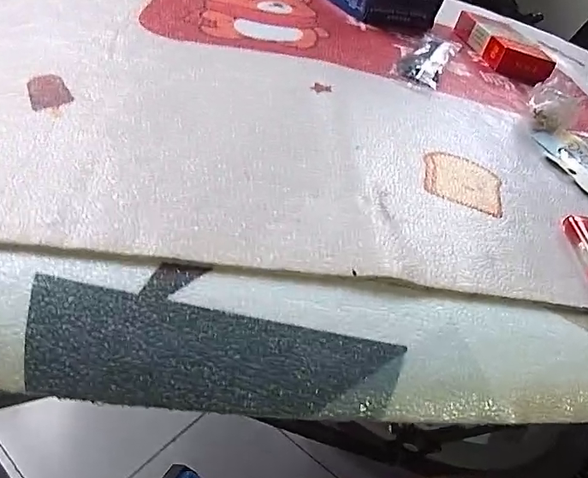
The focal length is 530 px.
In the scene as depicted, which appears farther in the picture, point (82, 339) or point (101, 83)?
point (101, 83)

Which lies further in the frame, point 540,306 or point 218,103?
point 218,103

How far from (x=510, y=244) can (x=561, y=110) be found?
15.2 centimetres

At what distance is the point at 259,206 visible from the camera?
19.2cm

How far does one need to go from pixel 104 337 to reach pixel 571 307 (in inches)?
6.78

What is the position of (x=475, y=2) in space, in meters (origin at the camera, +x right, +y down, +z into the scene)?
(0.378, -0.552, 1.064)

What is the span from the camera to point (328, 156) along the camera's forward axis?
0.228 meters

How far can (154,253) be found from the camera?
6.49 inches

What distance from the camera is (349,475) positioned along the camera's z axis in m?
0.636

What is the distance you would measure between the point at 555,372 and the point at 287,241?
4.21 inches

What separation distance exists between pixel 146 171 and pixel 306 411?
0.107 m

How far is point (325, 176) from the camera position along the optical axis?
0.215 meters

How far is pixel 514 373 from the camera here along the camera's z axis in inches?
6.46

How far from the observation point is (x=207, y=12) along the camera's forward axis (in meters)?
0.341

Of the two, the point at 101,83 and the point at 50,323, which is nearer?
the point at 50,323

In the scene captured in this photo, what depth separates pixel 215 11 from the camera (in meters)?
0.343

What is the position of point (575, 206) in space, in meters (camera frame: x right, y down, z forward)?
(0.148, -0.021, 0.252)
